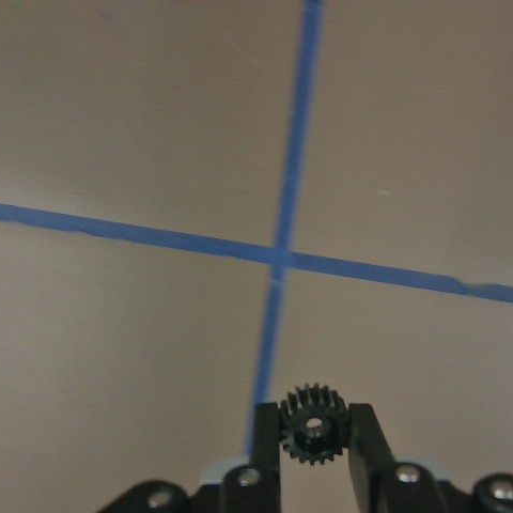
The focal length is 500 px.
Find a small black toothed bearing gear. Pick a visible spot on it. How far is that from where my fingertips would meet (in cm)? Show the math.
Where the fingertips would meet: pixel (313, 435), depth ~ 16.0 cm
Small black toothed bearing gear: pixel (313, 412), depth ~ 14.6 cm
Ahead = object depth - fingertip depth = 14.6 - 16.0 = -1.4 cm
Right of the fingertips ~ -0.1 cm
Down from the fingertips ~ -1.2 cm
Straight-line distance = sqrt(ahead**2 + right**2 + down**2) = sqrt((-1.4)**2 + (-0.1)**2 + (-1.2)**2) = 1.8 cm
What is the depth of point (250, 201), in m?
0.286
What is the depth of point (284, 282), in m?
0.297
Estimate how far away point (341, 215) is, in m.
0.289
